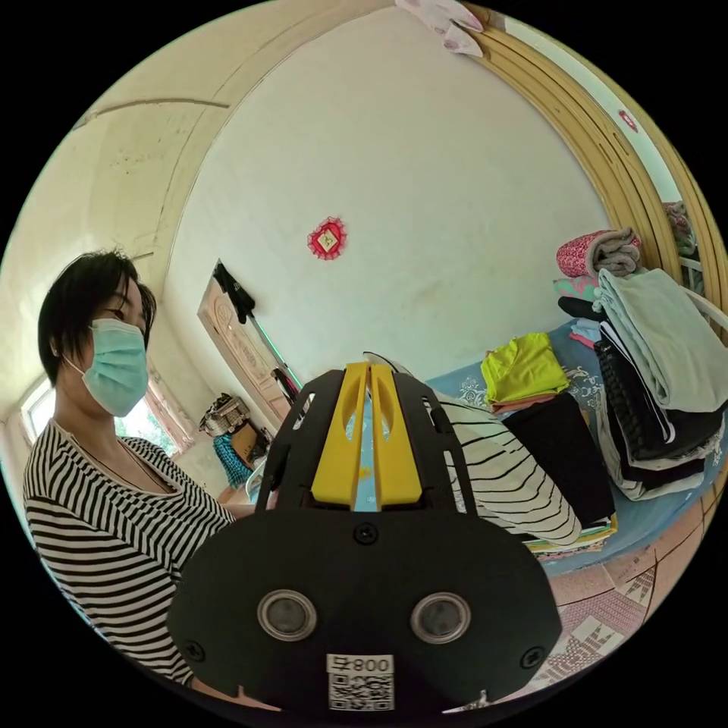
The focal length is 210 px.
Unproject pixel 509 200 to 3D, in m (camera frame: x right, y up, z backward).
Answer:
(0.852, 1.014, -0.856)

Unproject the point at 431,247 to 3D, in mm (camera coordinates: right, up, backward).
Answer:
(413, 791, -1207)

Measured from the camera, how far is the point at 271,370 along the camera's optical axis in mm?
2583

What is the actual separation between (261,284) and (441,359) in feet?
6.005

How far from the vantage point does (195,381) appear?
3475 mm

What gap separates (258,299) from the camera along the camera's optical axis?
6.570 ft

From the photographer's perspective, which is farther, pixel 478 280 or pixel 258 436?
pixel 258 436

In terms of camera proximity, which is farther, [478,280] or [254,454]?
[254,454]

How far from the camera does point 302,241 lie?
59.31 inches

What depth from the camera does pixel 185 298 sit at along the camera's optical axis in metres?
2.611

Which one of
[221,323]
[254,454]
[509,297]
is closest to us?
[509,297]

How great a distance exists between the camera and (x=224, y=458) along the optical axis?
328.9cm

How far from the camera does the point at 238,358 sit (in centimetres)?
287.2

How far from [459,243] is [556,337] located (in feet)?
2.828

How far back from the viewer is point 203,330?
9.203ft

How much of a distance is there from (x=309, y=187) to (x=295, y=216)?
0.262 meters

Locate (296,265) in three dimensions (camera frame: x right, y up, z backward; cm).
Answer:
(-60.6, 89.4, -164.1)

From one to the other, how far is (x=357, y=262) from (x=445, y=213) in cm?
70.3

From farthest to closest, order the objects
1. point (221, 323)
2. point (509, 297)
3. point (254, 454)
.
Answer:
point (254, 454) → point (221, 323) → point (509, 297)

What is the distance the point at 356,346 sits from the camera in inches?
71.32

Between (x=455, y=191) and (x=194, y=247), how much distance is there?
3.060m

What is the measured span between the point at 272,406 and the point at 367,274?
2.641m

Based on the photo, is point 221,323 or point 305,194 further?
point 221,323
